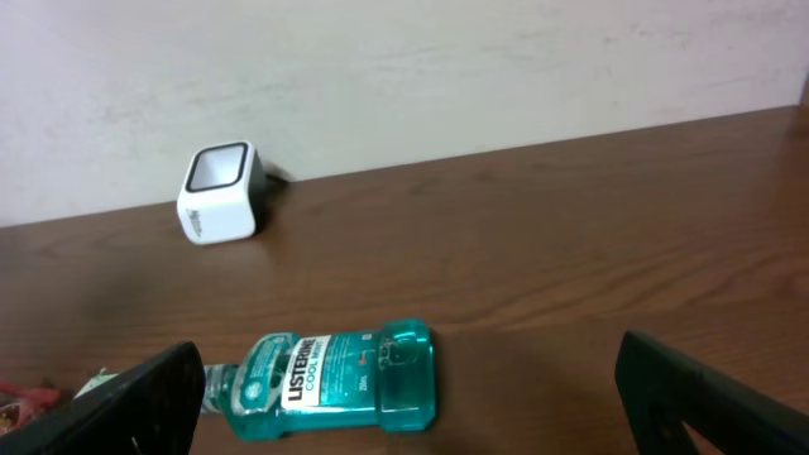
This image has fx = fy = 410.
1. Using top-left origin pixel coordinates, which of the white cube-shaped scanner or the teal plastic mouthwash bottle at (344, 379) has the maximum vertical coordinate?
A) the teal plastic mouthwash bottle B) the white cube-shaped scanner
A
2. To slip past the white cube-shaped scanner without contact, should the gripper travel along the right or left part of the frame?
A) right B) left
A
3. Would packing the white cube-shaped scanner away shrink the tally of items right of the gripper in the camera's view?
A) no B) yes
A
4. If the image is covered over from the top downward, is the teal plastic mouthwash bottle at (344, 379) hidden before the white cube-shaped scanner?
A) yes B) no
B
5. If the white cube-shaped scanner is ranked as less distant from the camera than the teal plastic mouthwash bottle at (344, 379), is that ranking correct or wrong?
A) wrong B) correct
A
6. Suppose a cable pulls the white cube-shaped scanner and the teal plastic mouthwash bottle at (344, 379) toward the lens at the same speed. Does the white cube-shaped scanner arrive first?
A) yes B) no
B
